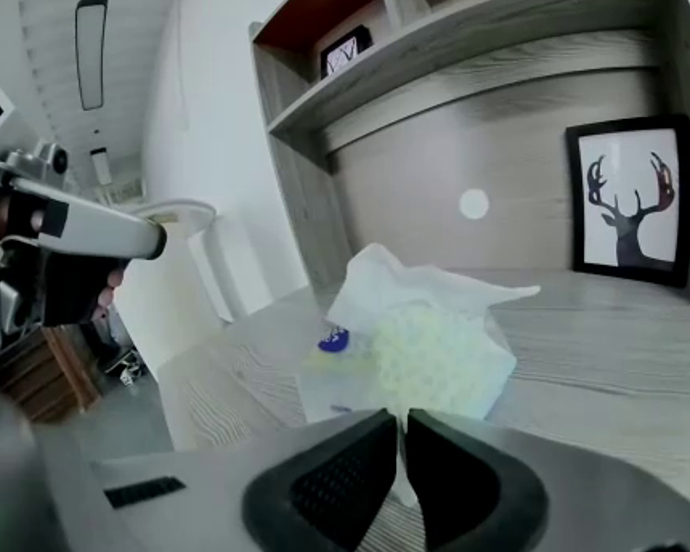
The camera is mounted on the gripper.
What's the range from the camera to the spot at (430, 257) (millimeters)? 432mm
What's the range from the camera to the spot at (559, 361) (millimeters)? 130mm
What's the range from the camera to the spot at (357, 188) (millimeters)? 503mm
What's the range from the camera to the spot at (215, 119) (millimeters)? 907mm
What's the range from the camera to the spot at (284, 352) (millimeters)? 297mm
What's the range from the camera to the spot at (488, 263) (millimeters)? 354mm
